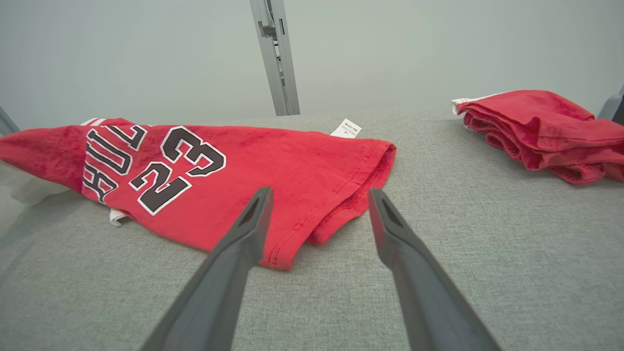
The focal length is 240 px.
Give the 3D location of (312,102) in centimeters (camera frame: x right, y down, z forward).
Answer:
(0.5, -21.7, 72.4)

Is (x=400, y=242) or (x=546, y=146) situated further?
(x=546, y=146)

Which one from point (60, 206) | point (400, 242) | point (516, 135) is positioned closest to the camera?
point (400, 242)

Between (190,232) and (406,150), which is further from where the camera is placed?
(406,150)

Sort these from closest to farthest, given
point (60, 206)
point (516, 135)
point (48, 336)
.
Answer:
1. point (48, 336)
2. point (516, 135)
3. point (60, 206)

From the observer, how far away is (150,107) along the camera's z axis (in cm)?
76.1

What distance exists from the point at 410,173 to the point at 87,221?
0.353 m

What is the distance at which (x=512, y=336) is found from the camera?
136 millimetres

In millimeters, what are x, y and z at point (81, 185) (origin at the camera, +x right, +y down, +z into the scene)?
(-266, 13, 270)

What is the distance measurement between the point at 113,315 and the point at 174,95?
71.0 cm

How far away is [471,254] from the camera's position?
0.579ft

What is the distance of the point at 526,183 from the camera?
0.735 feet

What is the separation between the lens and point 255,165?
24.9 centimetres

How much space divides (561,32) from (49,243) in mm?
1057

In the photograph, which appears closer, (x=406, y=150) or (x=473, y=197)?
(x=473, y=197)

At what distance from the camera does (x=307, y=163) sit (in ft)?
0.802

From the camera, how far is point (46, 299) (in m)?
0.190

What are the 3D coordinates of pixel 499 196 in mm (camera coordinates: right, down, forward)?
(172, 20, 216)

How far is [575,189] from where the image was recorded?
213 millimetres

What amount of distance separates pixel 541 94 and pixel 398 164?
0.678 feet

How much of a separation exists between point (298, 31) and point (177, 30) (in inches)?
12.66

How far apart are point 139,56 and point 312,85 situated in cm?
49.9

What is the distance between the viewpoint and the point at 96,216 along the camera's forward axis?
25.9cm
